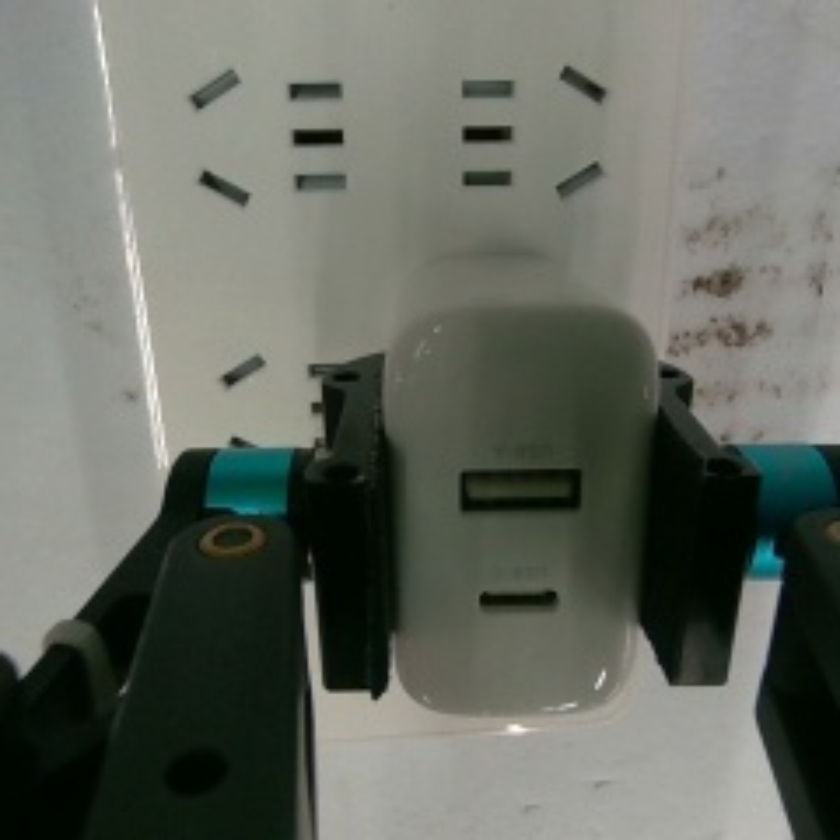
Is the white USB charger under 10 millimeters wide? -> no
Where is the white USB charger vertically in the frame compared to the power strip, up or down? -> down
